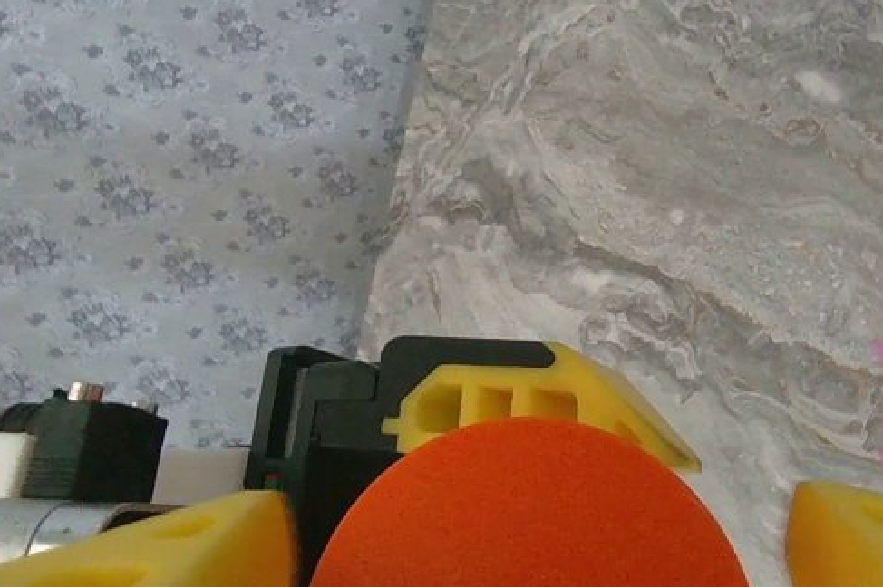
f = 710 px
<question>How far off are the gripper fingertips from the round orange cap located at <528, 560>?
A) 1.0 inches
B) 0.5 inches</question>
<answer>B</answer>
